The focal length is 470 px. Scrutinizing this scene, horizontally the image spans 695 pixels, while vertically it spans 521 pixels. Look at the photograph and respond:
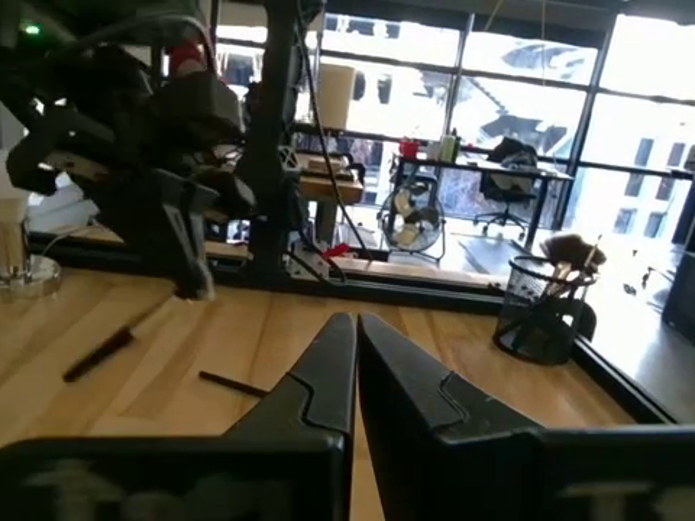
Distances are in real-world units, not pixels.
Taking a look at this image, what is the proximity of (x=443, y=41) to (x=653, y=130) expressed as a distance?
199.4 centimetres

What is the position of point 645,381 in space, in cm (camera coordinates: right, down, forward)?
(143.2, 58.3, 235.0)

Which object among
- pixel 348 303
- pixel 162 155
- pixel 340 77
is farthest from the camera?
pixel 340 77

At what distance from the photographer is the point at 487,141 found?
4377mm

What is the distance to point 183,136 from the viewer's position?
12.63 inches

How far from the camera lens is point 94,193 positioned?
0.951 ft

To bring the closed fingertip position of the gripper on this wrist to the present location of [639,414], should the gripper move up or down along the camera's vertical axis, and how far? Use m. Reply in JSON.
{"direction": "down", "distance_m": 0.120}

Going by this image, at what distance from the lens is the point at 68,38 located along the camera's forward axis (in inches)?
11.62

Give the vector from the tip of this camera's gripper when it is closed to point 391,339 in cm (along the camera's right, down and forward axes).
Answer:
(0.4, -0.3, -2.0)

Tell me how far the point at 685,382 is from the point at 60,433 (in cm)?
282.9

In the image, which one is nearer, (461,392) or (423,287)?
(461,392)

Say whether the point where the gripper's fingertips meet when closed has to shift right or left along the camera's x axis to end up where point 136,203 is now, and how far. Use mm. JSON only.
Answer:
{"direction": "left", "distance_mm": 137}

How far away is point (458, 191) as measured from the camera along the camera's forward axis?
4282mm

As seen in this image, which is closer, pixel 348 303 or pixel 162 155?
pixel 162 155

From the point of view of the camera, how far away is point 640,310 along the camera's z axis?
337.3cm

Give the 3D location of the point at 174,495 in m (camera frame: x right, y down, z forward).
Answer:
(-0.013, 0.017, 0.034)

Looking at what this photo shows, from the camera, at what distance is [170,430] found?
33.0 cm

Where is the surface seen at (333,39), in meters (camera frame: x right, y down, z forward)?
(-0.128, -1.988, 4.211)

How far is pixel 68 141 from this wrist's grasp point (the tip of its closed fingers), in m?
0.224

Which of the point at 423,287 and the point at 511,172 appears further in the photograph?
the point at 511,172

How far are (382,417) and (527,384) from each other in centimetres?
43.8

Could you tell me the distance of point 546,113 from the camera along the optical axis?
169.72 inches

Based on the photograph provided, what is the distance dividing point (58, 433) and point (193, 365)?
0.124m

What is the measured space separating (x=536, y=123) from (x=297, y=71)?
4.290 metres

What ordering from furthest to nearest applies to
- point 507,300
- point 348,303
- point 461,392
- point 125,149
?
point 348,303 → point 507,300 → point 125,149 → point 461,392

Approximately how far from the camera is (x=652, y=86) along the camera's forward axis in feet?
13.694

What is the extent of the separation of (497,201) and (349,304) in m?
3.971
